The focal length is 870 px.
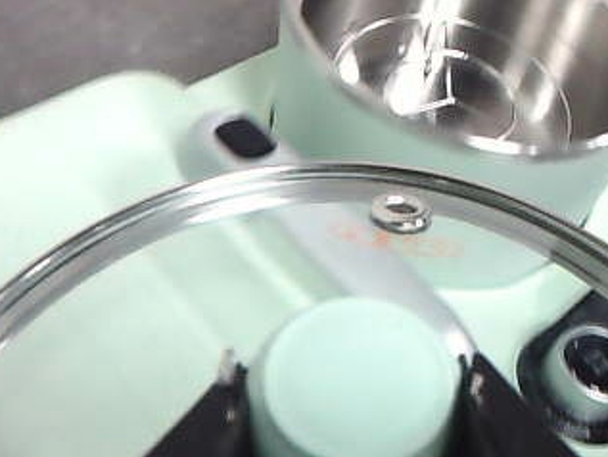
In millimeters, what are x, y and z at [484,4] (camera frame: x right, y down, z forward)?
(83, -104, 395)

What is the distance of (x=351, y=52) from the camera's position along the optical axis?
39.1 centimetres

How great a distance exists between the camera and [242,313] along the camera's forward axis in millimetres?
304

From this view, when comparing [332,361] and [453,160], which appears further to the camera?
[453,160]

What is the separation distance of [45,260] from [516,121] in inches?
10.37

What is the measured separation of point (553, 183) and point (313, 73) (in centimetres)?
9.5

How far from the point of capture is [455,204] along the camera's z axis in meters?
0.197

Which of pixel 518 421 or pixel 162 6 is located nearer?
pixel 518 421

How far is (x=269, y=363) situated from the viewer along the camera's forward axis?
115 millimetres

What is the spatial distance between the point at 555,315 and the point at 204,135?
15.9cm

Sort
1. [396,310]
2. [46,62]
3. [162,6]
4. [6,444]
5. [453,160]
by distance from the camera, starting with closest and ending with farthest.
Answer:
1. [396,310]
2. [6,444]
3. [453,160]
4. [46,62]
5. [162,6]

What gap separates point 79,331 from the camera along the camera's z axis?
29.4cm

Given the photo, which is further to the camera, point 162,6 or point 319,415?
point 162,6

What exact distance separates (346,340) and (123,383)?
182 mm

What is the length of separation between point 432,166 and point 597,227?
12.1 cm

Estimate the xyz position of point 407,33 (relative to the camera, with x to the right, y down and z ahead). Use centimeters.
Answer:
(4.8, -9.1, 40.1)

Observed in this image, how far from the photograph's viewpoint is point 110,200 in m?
0.326

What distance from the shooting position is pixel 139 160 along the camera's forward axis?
339mm

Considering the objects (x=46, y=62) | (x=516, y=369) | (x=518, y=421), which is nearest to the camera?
(x=518, y=421)

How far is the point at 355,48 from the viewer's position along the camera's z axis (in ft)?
1.284

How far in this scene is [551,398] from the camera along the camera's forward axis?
1.057ft

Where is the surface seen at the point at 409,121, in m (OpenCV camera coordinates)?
(0.036, -0.036, 0.293)

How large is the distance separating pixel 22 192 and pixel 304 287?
10.8 centimetres
